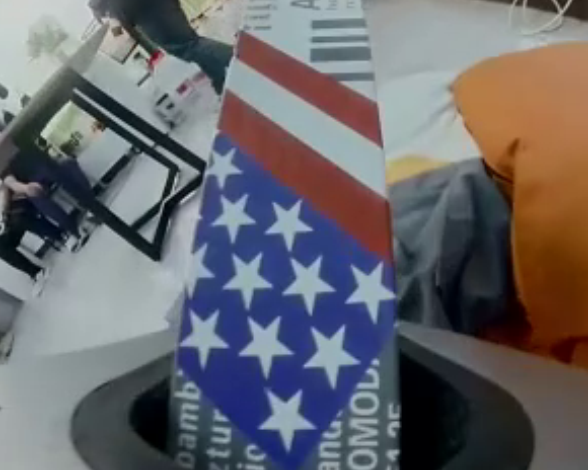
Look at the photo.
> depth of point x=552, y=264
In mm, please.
approx. 181 mm
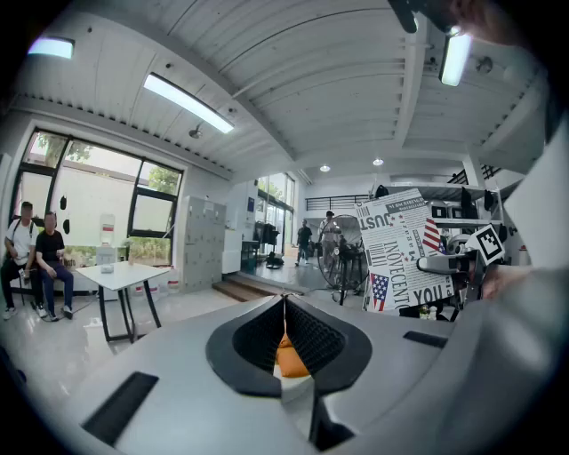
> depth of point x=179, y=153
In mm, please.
approx. 2207 mm
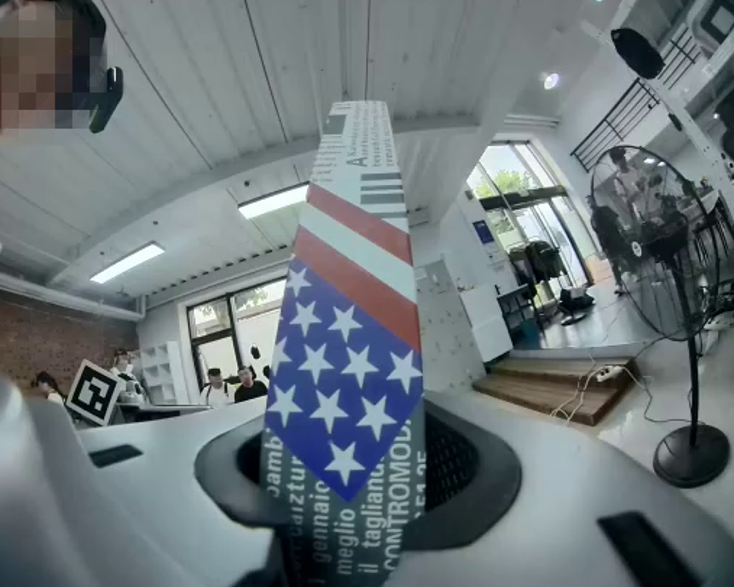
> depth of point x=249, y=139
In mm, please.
approx. 1471 mm
